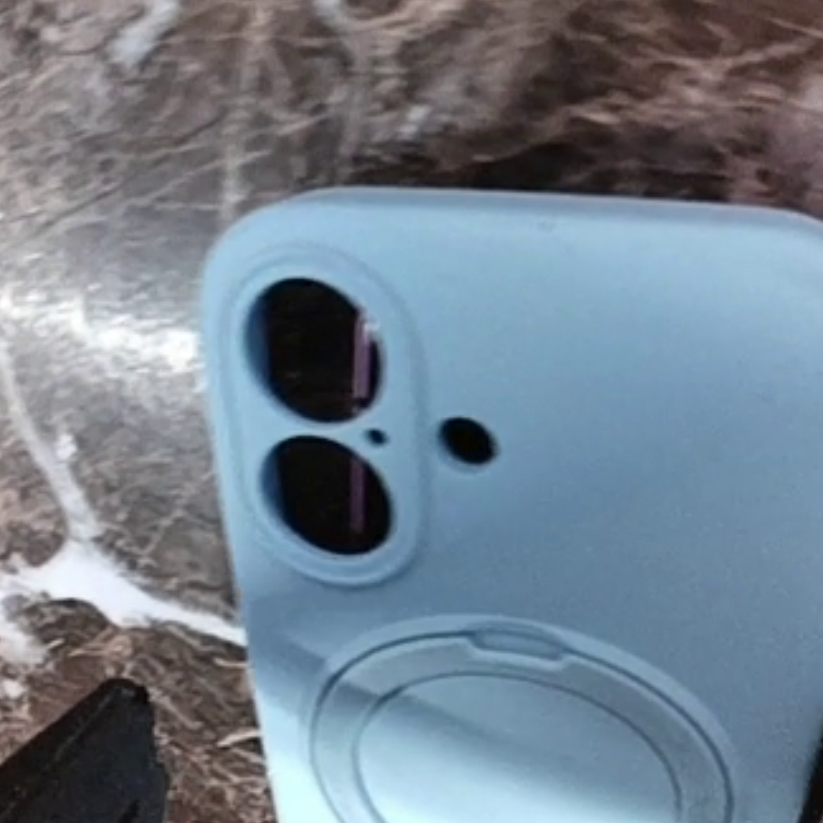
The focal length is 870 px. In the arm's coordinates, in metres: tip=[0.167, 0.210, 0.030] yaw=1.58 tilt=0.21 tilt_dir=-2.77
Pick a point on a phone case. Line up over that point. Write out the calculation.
Phone case: at (583, 446)
Going straight down, the gripper lands at: (500, 722)
Gap right in the image ≈ 0.008 m
Gap up in the image ≈ 0.038 m
Image right, in the arm's axes = (cos(yaw), sin(yaw)) = (cos(1.58), sin(1.58)) = (-0.009, 1.000)
Image up, in the arm's axes = (-sin(yaw), cos(yaw)) = (-1.000, -0.009)
Move = gap right × image right + gap up × image up = 0.008 × (-0.009, 1.000) + 0.038 × (-1.000, -0.009) = (-0.038, 0.008) m
New position = tip + move = (0.167, 0.210) + (-0.038, 0.008) = (0.129, 0.218) m
Length of the move = √((-0.038)² + 0.008²) = 0.039 m
Lined up to begin with (within 0.02 m)? 0.039 ≥ 0.02, so no
